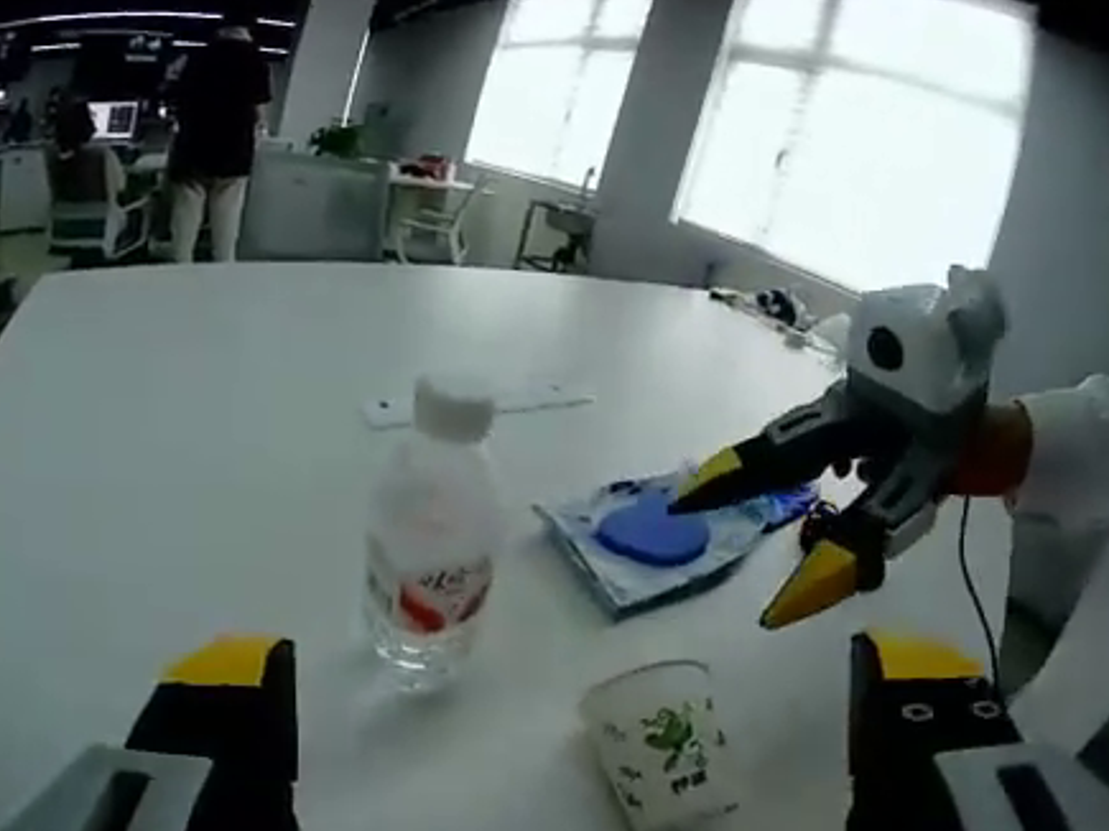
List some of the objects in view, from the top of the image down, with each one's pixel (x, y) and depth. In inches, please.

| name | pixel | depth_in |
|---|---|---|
| green potted plant | [345, 138] | 120.5 |
| office chair | [439, 217] | 120.3 |
| clear plastic bottle | [434, 539] | 8.2 |

